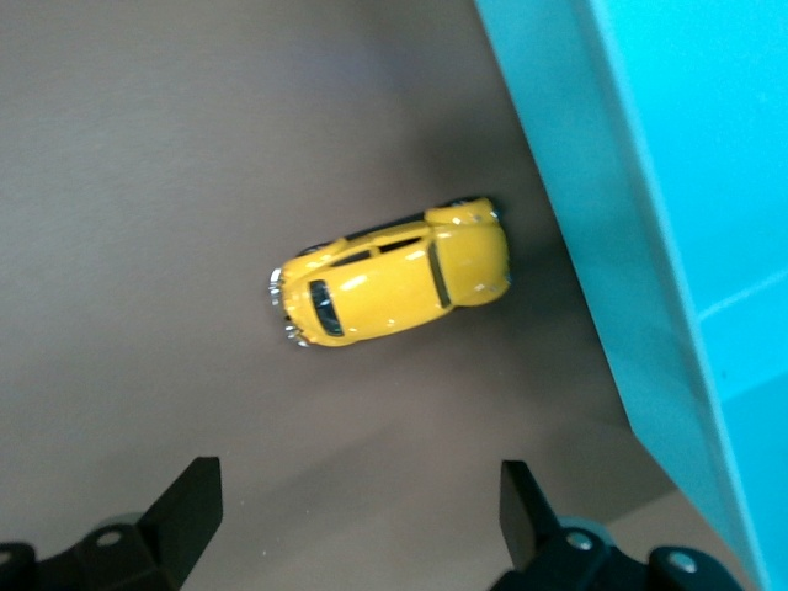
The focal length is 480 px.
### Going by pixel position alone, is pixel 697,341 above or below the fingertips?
above

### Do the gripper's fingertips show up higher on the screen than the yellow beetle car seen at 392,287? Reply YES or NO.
NO

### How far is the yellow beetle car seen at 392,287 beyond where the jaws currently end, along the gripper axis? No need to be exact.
0.04 metres

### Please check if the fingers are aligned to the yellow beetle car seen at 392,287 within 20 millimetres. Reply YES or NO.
NO

